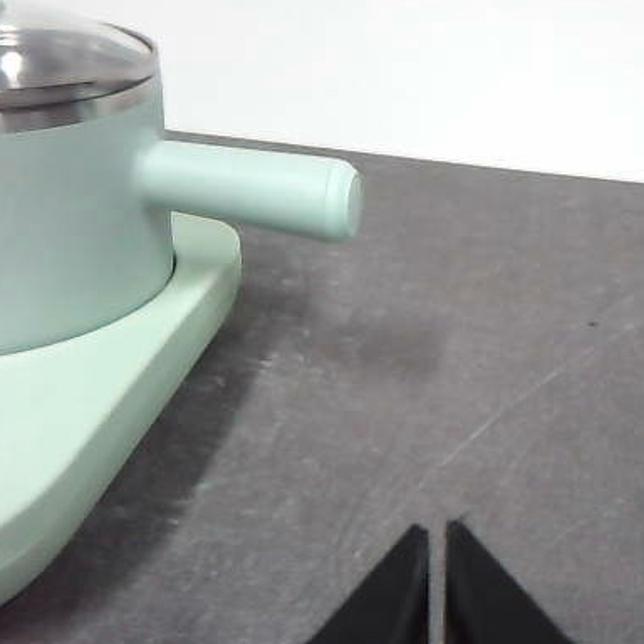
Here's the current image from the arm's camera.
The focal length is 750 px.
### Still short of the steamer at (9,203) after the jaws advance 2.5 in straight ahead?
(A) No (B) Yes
B

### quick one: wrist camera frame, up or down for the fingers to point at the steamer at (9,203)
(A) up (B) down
A

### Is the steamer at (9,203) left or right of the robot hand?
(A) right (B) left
B

